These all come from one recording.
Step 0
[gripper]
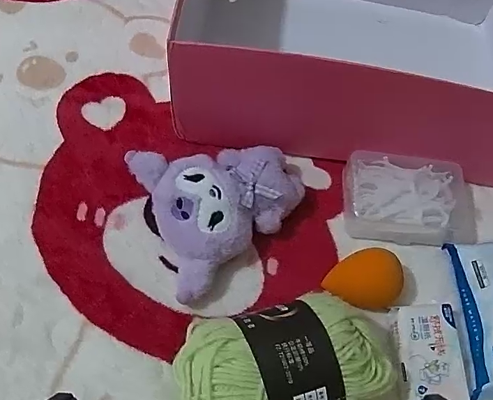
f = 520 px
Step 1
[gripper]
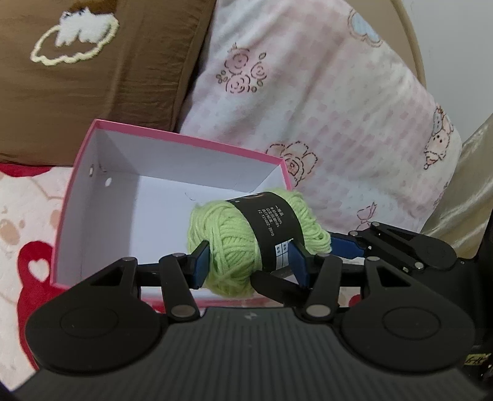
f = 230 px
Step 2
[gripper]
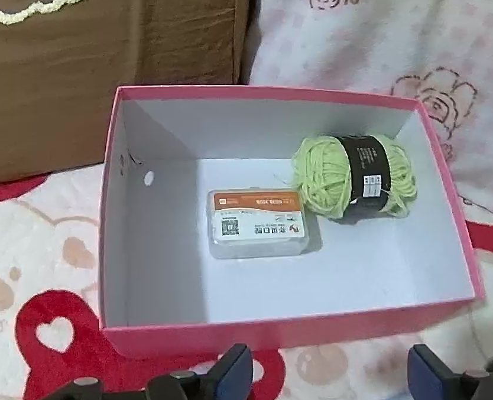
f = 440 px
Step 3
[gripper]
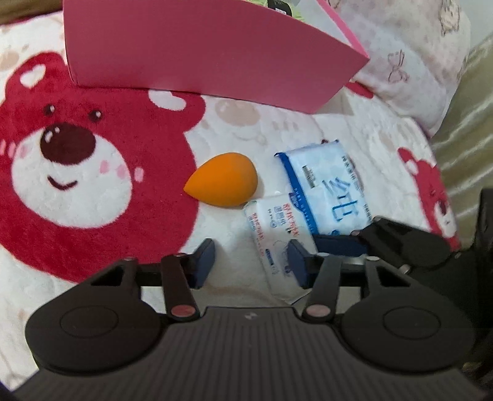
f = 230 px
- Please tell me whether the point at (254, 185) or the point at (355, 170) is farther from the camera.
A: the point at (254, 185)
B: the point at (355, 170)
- B
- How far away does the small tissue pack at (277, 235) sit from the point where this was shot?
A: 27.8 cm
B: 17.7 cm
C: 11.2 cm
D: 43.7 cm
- B
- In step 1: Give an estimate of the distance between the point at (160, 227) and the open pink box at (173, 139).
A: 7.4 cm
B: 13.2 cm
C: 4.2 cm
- B
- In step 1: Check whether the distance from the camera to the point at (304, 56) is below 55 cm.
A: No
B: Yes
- B
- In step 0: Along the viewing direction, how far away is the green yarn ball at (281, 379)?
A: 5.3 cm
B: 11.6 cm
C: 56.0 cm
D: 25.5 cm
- D
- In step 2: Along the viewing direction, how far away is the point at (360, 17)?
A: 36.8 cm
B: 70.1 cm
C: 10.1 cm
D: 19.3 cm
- A
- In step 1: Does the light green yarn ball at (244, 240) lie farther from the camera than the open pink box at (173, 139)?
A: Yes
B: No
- B
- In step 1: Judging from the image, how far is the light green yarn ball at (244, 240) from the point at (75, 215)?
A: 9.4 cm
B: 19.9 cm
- B
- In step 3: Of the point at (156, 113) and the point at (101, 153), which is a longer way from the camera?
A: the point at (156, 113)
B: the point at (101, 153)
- A
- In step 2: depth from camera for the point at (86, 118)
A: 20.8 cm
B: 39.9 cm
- B
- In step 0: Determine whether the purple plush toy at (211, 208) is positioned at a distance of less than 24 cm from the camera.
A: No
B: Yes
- A
